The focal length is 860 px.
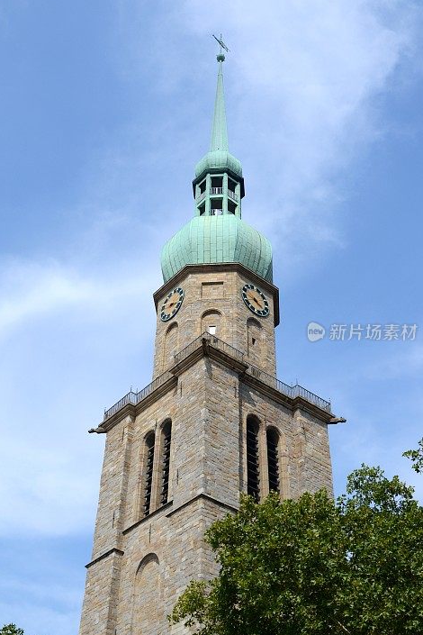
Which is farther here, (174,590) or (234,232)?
(234,232)

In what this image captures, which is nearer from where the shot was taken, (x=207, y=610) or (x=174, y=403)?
(x=207, y=610)

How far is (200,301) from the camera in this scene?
1783 inches

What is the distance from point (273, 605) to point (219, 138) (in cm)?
4000

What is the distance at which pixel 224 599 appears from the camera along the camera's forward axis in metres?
22.7

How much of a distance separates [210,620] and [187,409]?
46.9 feet

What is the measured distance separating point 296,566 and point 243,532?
2.97 metres

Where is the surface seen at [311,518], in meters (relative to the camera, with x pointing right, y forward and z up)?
(2.67, 22.77, -5.34)

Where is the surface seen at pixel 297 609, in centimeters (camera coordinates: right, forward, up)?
(204, 2029, -692)

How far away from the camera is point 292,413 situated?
1681 inches

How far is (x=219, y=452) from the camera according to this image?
3626 cm

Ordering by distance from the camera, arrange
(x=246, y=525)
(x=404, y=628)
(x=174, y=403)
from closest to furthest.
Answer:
(x=404, y=628), (x=246, y=525), (x=174, y=403)

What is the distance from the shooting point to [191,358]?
39316 mm

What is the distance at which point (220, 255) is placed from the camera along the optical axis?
4719 cm

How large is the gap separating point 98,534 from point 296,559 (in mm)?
19908

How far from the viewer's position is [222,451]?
36445mm

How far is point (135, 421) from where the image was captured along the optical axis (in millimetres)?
42599

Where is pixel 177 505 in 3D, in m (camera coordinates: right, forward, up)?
(-1.38, 35.00, -7.69)

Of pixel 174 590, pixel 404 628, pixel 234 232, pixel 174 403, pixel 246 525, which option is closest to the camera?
pixel 404 628

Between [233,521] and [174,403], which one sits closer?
[233,521]

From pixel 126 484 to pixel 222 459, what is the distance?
618cm

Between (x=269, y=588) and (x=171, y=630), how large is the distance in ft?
38.6

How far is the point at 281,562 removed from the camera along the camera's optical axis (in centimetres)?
2152
